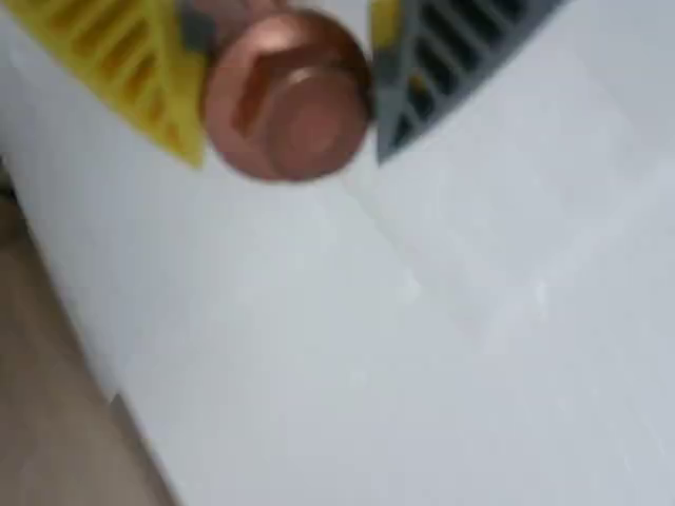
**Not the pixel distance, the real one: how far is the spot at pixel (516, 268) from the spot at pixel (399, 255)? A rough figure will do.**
~69 millimeters

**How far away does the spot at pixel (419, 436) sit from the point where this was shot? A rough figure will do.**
~262 millimeters

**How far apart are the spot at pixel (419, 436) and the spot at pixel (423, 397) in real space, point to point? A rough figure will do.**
~22 millimeters

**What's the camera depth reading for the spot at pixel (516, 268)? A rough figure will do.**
~265 millimeters

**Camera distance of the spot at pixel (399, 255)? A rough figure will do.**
~249 millimeters

